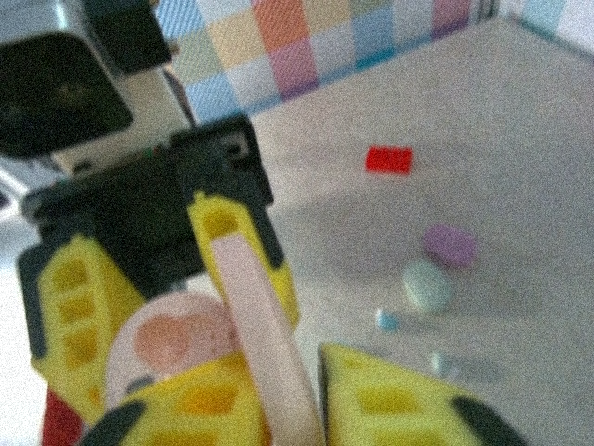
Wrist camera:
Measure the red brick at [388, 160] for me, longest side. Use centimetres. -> around 6.5 cm
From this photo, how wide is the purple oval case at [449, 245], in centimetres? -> around 6.0 cm
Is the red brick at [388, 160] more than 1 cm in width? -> yes
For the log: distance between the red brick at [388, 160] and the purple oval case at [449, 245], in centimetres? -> around 16.6 cm
